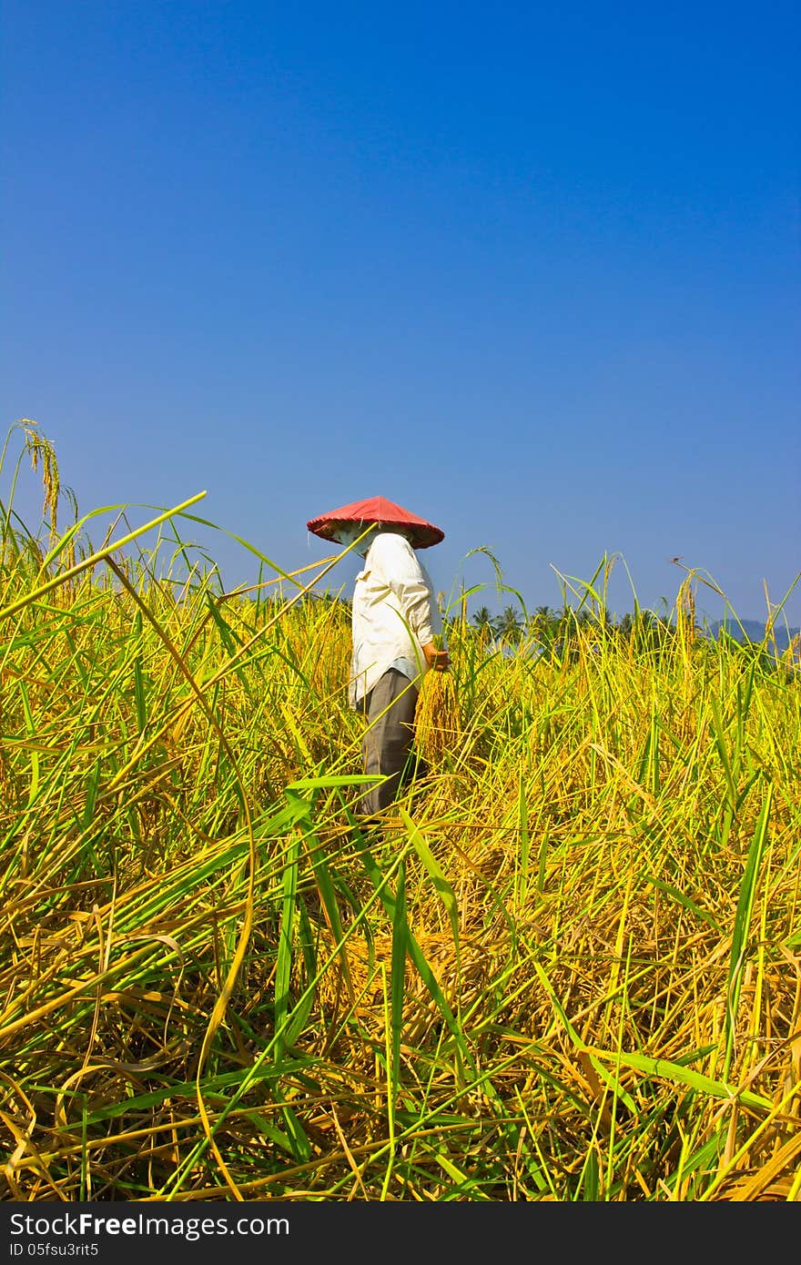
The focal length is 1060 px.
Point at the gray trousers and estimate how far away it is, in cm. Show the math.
Pixel: (386, 736)
Opposite edges: (372, 814), (395, 668)
Span in the image = sqrt((395 - 372)^2 + (814 - 668)^2) = 148 px
Actual span: about 58.0 cm
Distance from the camera = focal length * actual span / span in the image = 1060 * 58.0 / 148 = 415.4 cm
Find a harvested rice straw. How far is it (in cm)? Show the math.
Pixel: (437, 715)
Opposite edges: (434, 767), (441, 636)
Span in the image = sqrt((441 - 434)^2 + (767 - 636)^2) = 131 px
Actual span: about 46.4 cm
Distance from the camera = focal length * actual span / span in the image = 1060 * 46.4 / 131 = 375.5 cm
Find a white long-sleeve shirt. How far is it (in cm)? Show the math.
Pixel: (390, 613)
Opposite edges: (356, 706), (402, 537)
Span in the image = sqrt((402 - 356)^2 + (706 - 537)^2) = 175 px
Actual span: about 70.2 cm
Distance from the camera = focal length * actual span / span in the image = 1060 * 70.2 / 175 = 425.2 cm
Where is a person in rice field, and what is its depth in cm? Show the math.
Pixel: (388, 632)
Opposite edges: (385, 499), (390, 804)
Span in the image = sqrt((390 - 385)^2 + (804 - 499)^2) = 305 px
Actual span: about 121.7 cm
Distance from the camera = focal length * actual span / span in the image = 1060 * 121.7 / 305 = 423.0 cm
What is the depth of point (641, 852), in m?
2.34
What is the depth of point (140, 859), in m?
2.13
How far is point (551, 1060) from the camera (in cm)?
202.1
